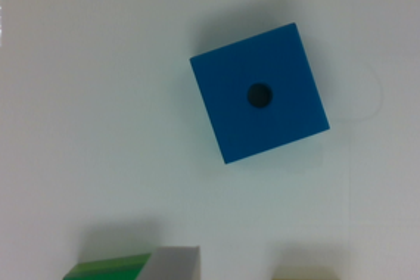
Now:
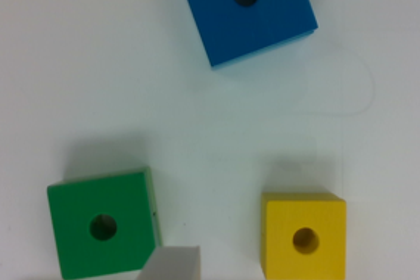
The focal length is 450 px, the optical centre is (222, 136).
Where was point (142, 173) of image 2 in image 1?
hidden
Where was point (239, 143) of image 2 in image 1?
[250, 230]
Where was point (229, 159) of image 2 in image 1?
[239, 246]
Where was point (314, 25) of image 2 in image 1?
[326, 127]
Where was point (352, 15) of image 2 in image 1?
[362, 109]
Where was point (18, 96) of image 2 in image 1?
[35, 182]
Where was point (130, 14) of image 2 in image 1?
[147, 104]
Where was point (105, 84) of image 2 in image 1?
[120, 171]
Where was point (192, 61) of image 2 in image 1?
[205, 150]
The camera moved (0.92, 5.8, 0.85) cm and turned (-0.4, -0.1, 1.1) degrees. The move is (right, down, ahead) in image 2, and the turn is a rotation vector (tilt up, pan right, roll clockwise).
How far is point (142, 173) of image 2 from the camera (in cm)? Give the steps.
In image 1: hidden, so can't triangulate
Estimated depth ≈ 28.0 cm
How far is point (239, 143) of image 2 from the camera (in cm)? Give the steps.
In image 1: (250, 230)
Lens distortion: small
Corrected for the turn = (250, 230) rotated by (0.4, 0.1, -1.1) degrees = (253, 226)
Disparity in y = 226 - 143 = 83 px
Pixels from centre = 226 - 136 = 90 px
Depth = (focal length * move down - pixels from centre * move ahead) / disparity = (450 * 5.8 - 90 * 0.85) / 83 = (2610 - 76.5) / 83 = 2533.5 / 83 = 30.5 cm
